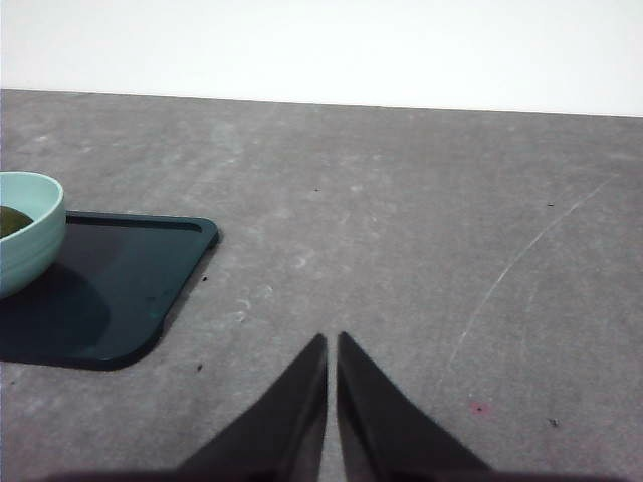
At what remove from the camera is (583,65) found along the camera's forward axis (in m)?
0.613

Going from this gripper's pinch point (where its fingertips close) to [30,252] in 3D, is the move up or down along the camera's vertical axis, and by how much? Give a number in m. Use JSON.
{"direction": "up", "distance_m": 0.021}

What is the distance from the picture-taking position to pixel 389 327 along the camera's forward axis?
0.292 m

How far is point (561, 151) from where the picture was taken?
540 millimetres

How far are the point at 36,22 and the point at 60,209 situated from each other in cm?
56.1

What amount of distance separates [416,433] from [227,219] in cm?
35.3

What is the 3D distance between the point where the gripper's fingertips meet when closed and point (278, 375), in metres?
0.149

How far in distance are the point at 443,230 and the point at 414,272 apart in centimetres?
6.9

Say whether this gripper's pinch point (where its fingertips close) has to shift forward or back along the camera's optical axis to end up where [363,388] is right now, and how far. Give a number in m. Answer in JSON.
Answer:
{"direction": "back", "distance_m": 0.033}

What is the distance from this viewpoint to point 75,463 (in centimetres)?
21.6

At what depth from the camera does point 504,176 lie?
0.480m

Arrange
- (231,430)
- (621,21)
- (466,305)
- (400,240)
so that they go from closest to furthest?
(231,430), (466,305), (400,240), (621,21)

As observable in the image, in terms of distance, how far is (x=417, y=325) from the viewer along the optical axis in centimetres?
29.4

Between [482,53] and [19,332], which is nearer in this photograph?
[19,332]

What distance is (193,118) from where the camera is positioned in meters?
0.636

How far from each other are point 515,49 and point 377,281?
18.04 inches

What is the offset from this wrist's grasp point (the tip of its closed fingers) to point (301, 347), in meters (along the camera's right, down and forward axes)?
(-0.018, 0.037, 0.155)

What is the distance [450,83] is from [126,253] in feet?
1.647

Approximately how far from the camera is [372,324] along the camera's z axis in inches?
11.61

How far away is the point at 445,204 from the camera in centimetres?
43.1

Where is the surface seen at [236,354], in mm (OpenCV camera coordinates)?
(-56, 70, 273)

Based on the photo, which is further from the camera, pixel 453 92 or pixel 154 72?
pixel 154 72

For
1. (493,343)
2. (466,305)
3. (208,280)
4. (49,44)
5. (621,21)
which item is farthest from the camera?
(49,44)

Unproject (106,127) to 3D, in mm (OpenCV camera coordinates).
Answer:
(-297, -151, 608)

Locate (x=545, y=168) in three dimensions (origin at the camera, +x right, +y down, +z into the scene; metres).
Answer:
(0.236, -0.078, 0.498)

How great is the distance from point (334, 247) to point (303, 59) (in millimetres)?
399

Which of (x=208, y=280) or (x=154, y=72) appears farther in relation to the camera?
(x=154, y=72)
